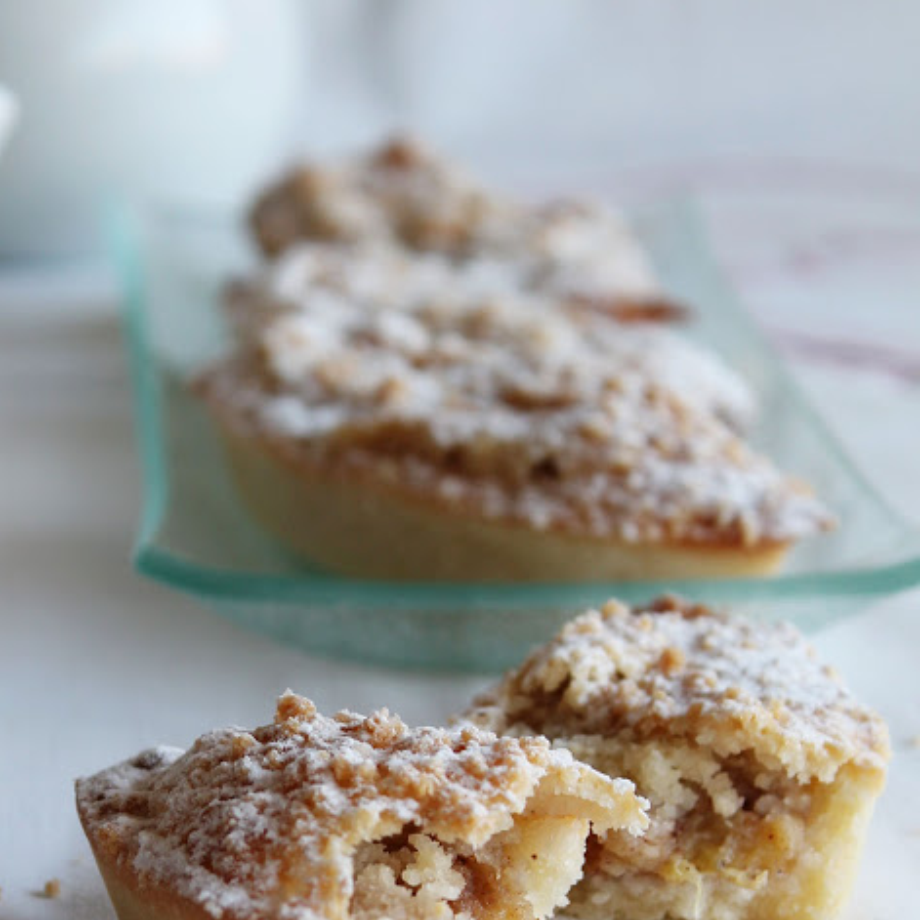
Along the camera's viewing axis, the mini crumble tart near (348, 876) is 10.2 in out.
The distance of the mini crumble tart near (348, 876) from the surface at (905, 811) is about 3.2 in.
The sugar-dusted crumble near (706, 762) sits 11.1 in from the camera.
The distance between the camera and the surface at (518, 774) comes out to 10.4 in.
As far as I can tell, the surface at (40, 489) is 15.8 in from the camera.
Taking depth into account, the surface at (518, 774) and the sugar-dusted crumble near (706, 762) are 1.1 in apart.
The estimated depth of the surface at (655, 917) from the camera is 11.2 in.
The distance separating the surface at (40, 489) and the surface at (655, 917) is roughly 5.9 in.
